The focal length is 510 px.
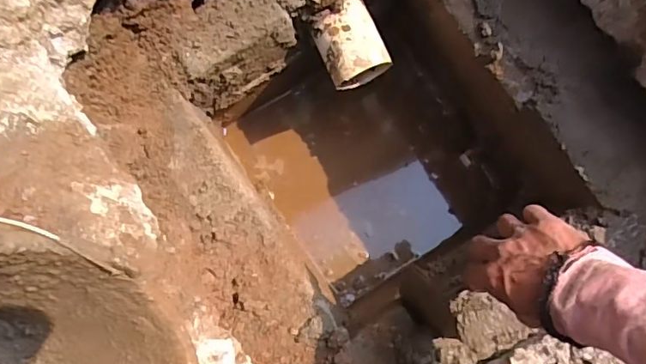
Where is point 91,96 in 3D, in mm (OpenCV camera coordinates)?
(-284, -105, 642)

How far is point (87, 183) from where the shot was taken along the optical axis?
50.5 cm

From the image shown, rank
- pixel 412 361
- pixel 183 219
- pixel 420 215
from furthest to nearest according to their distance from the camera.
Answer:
pixel 420 215
pixel 183 219
pixel 412 361

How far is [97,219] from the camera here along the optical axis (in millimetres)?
470

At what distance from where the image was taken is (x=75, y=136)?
1.705 feet

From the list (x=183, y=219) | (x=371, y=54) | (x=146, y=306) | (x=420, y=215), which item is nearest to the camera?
(x=146, y=306)

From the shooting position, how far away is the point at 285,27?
2.204ft

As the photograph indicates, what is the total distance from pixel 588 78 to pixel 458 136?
1.116 ft

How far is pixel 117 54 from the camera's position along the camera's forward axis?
645 millimetres

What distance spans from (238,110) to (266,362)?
0.454 metres

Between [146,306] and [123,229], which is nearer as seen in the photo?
[146,306]

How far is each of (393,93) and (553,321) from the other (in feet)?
2.140

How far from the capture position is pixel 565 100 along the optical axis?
23.31 inches

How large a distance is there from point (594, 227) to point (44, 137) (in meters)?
0.590

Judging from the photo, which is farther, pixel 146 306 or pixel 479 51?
pixel 479 51

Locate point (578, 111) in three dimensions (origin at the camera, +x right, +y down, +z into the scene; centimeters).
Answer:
(30.3, -8.4, 59.2)

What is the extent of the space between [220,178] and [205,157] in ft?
0.111

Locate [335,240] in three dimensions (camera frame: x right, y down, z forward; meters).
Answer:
(0.024, 0.106, 0.916)

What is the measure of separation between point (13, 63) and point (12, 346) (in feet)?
0.878

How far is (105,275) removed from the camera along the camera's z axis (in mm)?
357

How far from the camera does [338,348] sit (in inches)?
23.51

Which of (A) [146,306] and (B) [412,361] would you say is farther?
(B) [412,361]

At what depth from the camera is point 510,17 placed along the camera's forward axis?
621mm
